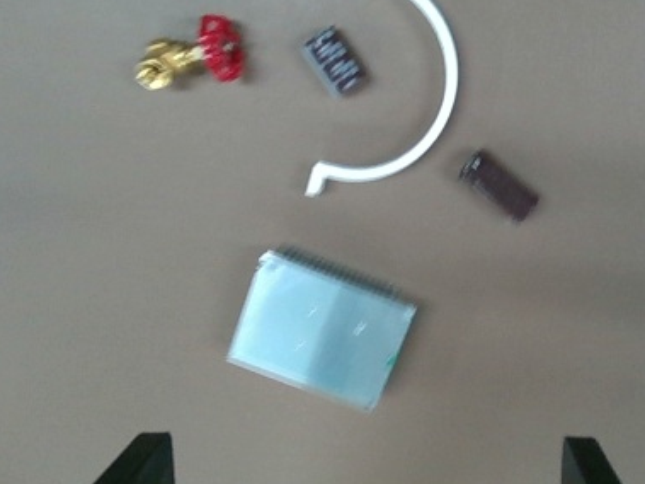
Q1. Which direction, right or left, is a sideways-moving arm going if it passes over the red valve handle before the white curved bracket?
[a] left
[b] right
A1. b

Q2. Suppose someone mistakenly exchanged the positions of the electrolytic capacitor and the red valve handle. Would the red valve handle end up on the right or left of the electrolytic capacitor from this camera's view?
[a] right
[b] left
A2. a

Q3. Would telling the robot to swing its gripper leftward in the camera frame send it away from it or toward it, with respect to the electrolytic capacitor?
[a] toward it
[b] away from it
A3. a

Q4. Seen from the wrist camera, if the gripper carried a box over to the brown cylinder @ 501,186, which way would the gripper move, left or right?
[a] right
[b] left
A4. a

Q5. Suppose the picture is rotated 360 degrees. Which side of the gripper would the brown cylinder @ 501,186 then be on, right or left?
[a] right
[b] left
A5. a

